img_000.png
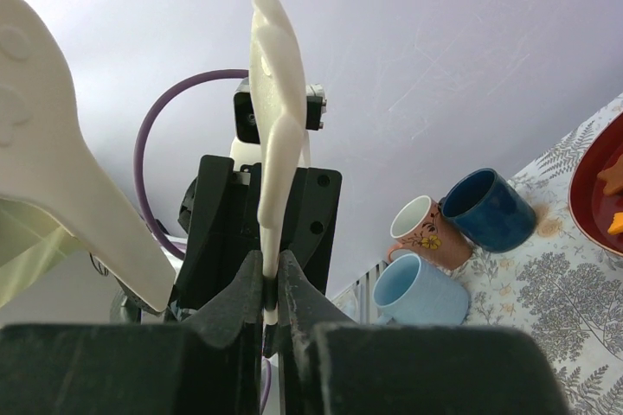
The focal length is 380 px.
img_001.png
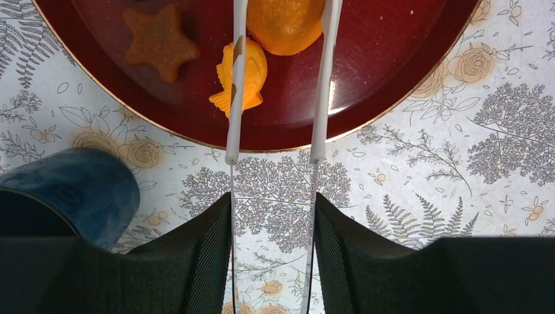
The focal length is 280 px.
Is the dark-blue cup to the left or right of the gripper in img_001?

left

